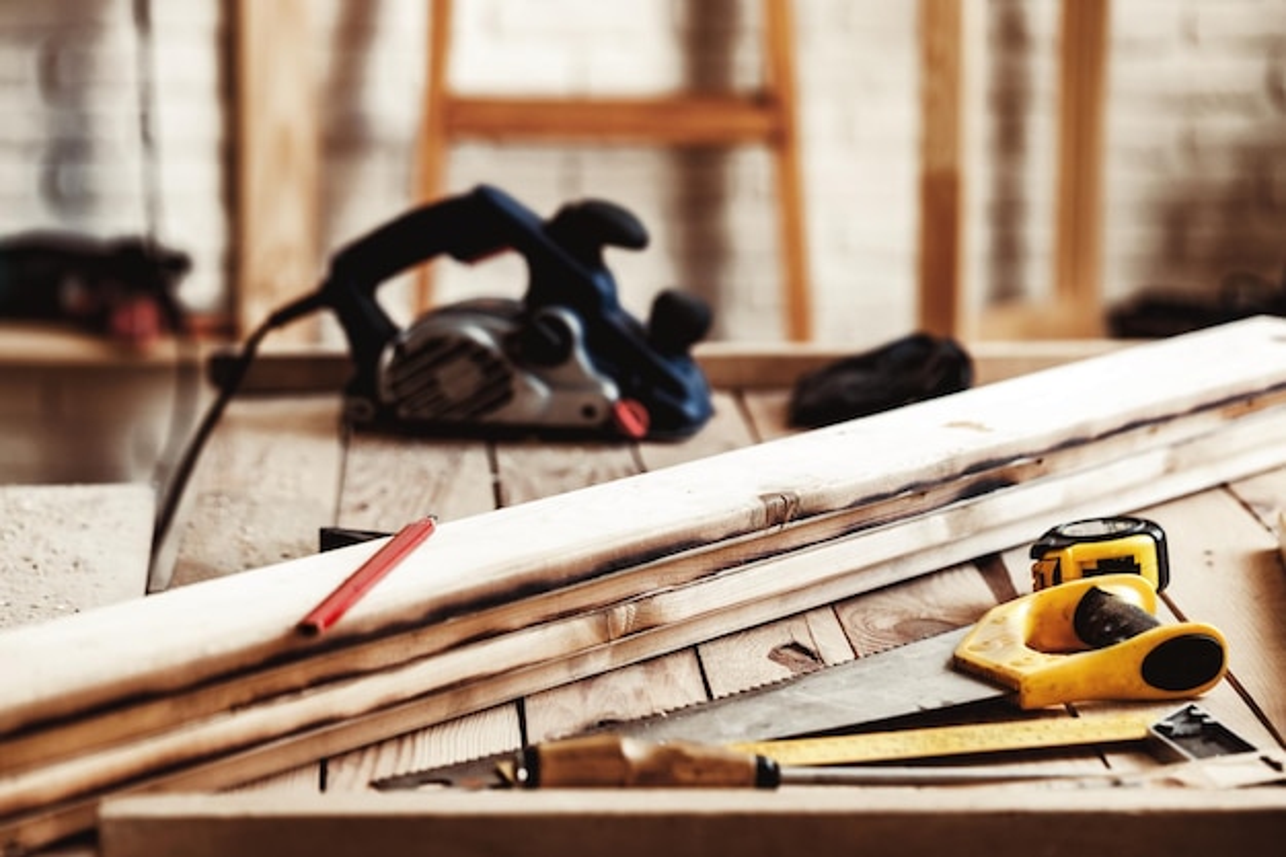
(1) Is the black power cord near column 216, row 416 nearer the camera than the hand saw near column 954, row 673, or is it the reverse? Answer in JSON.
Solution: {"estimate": "hand saw"}
